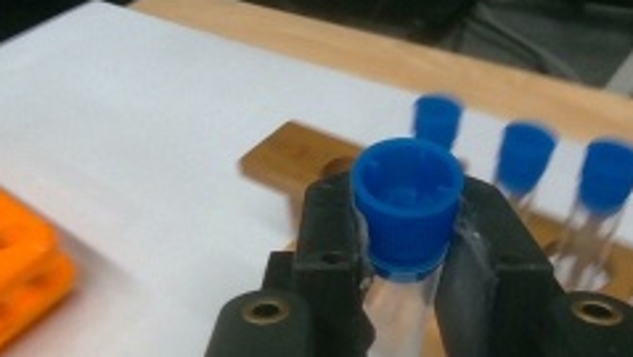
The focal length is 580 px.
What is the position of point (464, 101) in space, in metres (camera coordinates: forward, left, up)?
(0.443, -0.115, 0.059)

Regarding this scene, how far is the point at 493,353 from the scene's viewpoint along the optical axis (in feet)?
0.236

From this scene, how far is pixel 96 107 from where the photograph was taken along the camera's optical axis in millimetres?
457

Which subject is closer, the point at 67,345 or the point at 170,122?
the point at 67,345

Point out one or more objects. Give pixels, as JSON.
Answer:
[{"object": "clear blue-capped tube", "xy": [398, 273]}]

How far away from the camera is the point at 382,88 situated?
17.02 inches

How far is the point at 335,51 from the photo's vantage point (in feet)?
1.720

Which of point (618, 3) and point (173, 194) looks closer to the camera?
point (173, 194)

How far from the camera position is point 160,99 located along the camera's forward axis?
454 mm

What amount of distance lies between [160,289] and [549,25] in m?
1.757

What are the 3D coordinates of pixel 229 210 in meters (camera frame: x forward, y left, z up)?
(0.348, 0.052, -0.019)

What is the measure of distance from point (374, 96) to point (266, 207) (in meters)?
0.133

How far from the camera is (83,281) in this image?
317 mm

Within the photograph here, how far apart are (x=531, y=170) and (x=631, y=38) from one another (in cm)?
177.4

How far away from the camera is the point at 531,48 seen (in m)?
1.685

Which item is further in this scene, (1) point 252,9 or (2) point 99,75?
(1) point 252,9

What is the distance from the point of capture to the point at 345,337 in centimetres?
7.0

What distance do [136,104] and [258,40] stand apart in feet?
0.496
